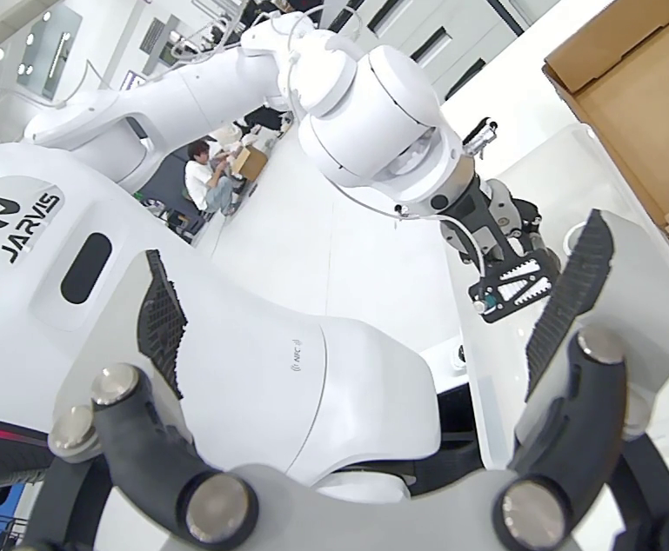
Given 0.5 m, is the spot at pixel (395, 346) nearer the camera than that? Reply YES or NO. NO
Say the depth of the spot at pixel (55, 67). approx. 545.4 cm
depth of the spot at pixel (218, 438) approx. 43.1 cm
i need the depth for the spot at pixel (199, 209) approx. 437.5 cm
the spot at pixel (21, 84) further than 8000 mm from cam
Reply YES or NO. NO
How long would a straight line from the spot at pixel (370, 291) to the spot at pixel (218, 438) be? approx. 163.2 cm
